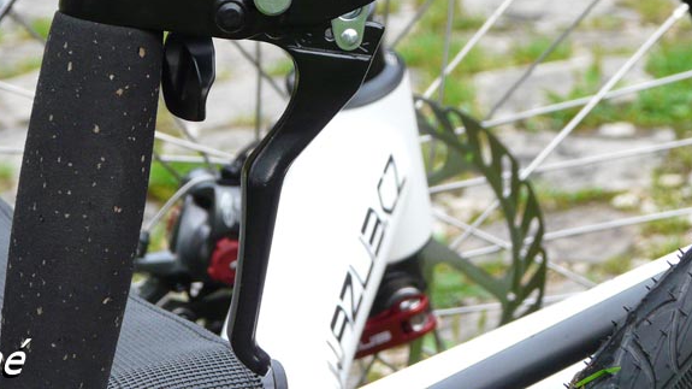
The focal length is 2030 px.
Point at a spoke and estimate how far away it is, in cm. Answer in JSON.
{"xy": [597, 159], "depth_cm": 98.5}
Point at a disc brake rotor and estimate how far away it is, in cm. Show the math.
Pixel: (510, 199)
Edges: (429, 100), (530, 310)
Span in pixels = sqrt((530 - 429)^2 + (310 - 100)^2) = 233 px
Physical span: about 10.5 cm
Distance from the camera = focal length * physical span / span in pixels = 2030 * 10.5 / 233 = 91.5 cm
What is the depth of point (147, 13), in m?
0.610
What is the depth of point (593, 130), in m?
1.215
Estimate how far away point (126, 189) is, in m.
0.617
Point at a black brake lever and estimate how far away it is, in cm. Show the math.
Pixel: (278, 155)
Edges: (232, 348), (367, 23)
Span in pixels = sqrt((367 - 232)^2 + (348 - 23)^2) = 352 px
Physical span: about 10.9 cm
Distance from the camera = focal length * physical span / span in pixels = 2030 * 10.9 / 352 = 62.9 cm
